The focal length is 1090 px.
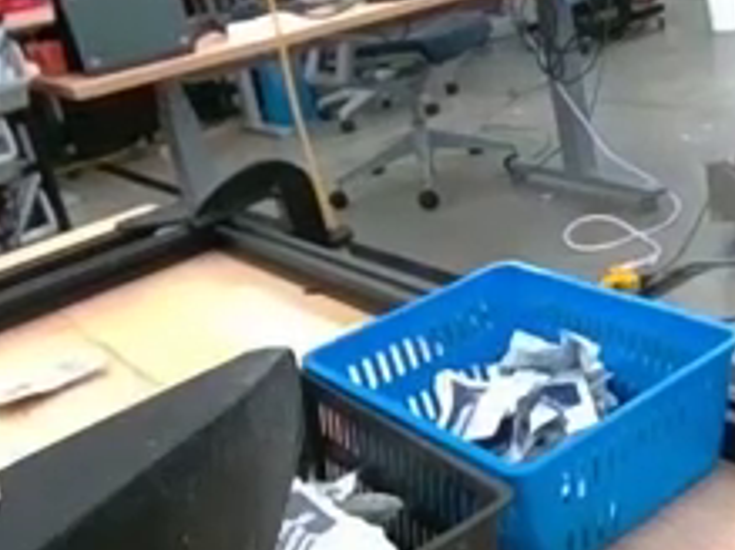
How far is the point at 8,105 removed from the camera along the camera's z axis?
2450 mm

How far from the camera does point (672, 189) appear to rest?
2741mm

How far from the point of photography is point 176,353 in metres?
0.689

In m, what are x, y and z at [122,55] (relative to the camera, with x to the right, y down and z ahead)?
(-0.476, -0.442, 2.274)

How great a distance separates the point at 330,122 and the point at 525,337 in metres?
3.593

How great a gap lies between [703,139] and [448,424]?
9.196 ft

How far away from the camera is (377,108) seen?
4103mm

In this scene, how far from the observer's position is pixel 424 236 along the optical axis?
287.0 cm

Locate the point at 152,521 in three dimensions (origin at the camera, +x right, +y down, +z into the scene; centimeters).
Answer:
(-1.5, 1.7, 8.3)

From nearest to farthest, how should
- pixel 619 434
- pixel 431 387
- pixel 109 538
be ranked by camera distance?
pixel 109 538
pixel 619 434
pixel 431 387

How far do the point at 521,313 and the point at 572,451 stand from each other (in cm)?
14.4

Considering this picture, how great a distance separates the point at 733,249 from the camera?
7.636ft

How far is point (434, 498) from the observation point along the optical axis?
400 millimetres

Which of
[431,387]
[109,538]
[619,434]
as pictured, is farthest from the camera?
[431,387]

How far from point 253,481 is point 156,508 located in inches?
0.62

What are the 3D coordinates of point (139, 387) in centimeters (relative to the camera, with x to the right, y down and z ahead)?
(-12.5, 6.2, 65.9)

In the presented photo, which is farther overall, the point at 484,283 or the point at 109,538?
the point at 484,283

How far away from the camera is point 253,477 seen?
0.099 m

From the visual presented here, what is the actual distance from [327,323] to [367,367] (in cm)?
17.5

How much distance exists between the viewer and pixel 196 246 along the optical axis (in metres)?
0.884
